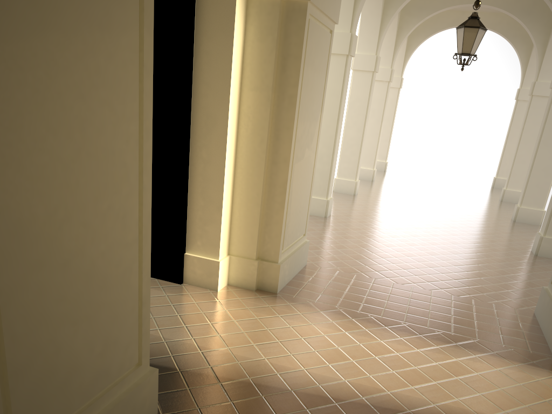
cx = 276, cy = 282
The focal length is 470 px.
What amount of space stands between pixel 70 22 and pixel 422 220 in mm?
11101

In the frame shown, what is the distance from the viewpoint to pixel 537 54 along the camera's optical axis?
15.4 metres

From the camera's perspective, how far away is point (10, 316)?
2.29 m

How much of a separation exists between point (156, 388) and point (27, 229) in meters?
1.88

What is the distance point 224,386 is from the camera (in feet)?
14.2

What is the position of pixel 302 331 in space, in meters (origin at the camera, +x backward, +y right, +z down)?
(-5.56, 0.31, 0.58)

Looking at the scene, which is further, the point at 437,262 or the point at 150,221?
the point at 437,262

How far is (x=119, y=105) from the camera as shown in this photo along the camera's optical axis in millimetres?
2710

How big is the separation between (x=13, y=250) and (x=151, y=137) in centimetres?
123

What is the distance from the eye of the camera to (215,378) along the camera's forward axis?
4.44 metres

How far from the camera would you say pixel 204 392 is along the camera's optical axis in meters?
4.21

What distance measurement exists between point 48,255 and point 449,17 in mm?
21329

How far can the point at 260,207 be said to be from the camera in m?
6.20

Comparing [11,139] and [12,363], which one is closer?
[11,139]

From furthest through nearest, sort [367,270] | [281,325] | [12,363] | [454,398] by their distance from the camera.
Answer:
[367,270], [281,325], [454,398], [12,363]

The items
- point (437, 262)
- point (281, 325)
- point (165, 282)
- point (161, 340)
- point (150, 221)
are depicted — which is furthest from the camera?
point (437, 262)

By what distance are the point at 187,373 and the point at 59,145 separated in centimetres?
264

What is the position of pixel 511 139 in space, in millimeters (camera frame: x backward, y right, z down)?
(-19622, 9803, -5920)

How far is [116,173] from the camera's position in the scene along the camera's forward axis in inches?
111

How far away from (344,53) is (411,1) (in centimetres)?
815

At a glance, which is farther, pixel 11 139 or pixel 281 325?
pixel 281 325

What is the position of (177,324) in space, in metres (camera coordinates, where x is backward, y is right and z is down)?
(-5.39, -1.12, 0.48)

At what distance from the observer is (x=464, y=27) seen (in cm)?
770
